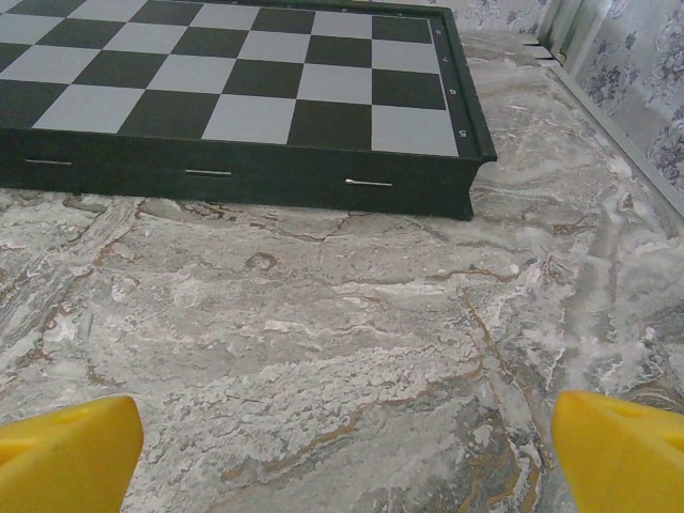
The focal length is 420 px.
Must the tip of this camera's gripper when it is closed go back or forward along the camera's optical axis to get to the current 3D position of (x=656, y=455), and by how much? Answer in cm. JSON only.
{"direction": "back", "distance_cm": 2.9}

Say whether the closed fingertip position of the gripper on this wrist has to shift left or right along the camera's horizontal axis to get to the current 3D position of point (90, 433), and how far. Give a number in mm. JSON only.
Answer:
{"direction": "left", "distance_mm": 48}

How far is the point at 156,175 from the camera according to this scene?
0.211m

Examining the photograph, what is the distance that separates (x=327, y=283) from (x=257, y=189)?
0.208ft

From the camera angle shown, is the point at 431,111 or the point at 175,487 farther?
the point at 431,111

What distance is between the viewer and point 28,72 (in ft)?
0.730

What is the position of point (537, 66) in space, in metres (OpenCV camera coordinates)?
(0.163, -0.160, 0.349)

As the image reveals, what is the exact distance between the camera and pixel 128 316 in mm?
178

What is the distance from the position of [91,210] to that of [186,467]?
0.145 meters

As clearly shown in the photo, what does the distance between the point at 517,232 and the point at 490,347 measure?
0.075 metres

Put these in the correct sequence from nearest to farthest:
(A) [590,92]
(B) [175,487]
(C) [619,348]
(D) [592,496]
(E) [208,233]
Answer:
(D) [592,496], (B) [175,487], (C) [619,348], (E) [208,233], (A) [590,92]

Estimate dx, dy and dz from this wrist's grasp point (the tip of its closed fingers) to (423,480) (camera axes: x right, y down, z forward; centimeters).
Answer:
(2.7, 4.2, 5.0)

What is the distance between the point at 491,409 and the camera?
0.160 meters

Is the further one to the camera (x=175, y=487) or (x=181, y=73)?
(x=181, y=73)

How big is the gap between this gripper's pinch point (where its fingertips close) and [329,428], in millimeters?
66

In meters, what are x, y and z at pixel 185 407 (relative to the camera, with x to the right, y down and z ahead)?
(-0.059, 0.056, 0.155)

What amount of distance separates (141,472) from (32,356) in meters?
0.069

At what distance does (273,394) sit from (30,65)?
22.5 cm

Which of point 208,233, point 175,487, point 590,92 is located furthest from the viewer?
point 590,92

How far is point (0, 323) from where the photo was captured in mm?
173

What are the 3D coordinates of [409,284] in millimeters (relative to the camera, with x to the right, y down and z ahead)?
(31, 13, 197)

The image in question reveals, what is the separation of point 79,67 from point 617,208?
31.4 centimetres

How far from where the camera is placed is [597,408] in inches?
3.12

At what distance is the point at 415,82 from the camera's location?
0.775 feet

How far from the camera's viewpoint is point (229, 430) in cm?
15.1

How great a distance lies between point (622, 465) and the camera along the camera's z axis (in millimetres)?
72
